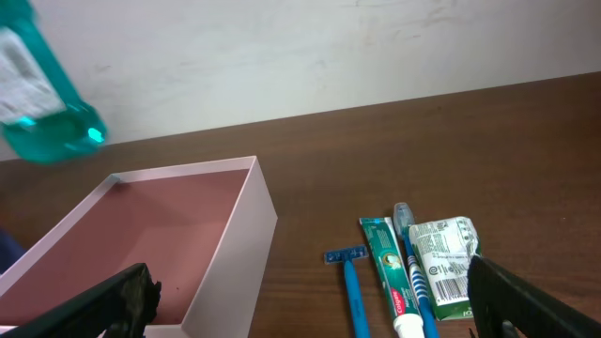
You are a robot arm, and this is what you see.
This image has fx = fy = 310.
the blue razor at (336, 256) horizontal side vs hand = Right.
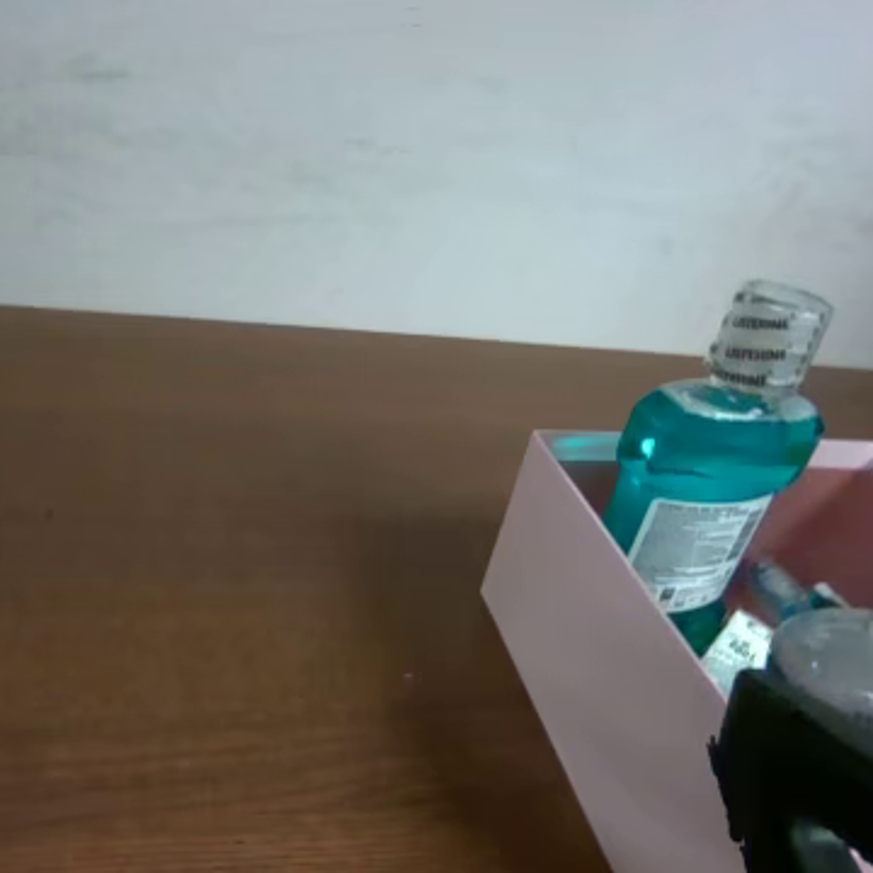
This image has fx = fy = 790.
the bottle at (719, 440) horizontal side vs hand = Right.
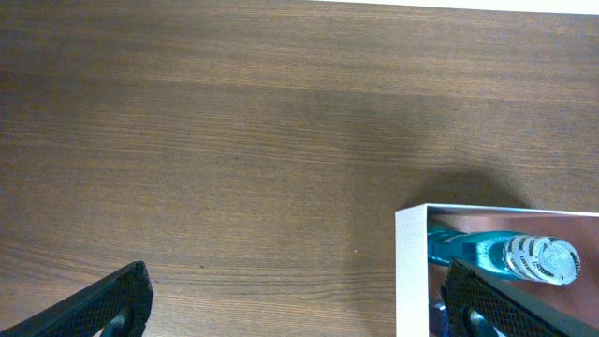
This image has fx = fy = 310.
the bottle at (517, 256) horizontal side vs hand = Right.
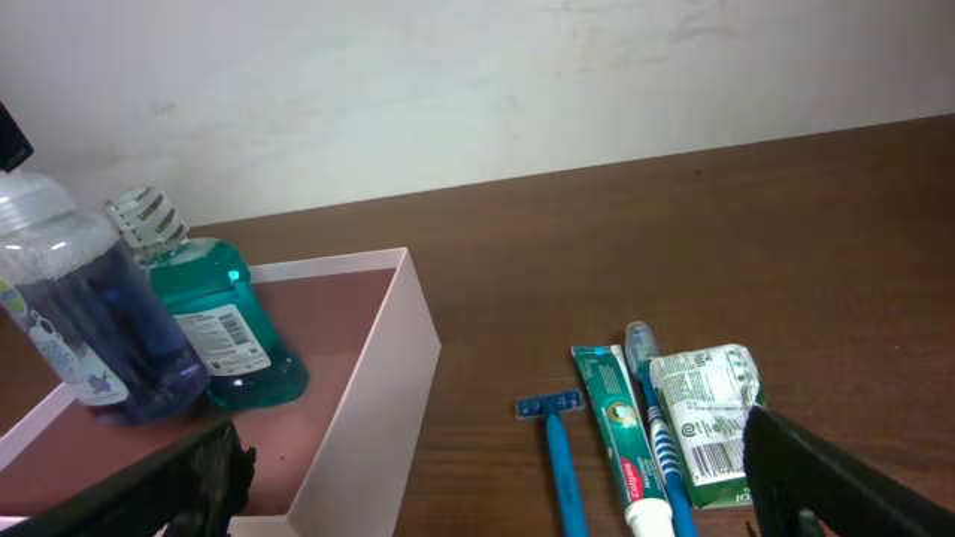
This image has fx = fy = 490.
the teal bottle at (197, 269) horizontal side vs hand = Left.
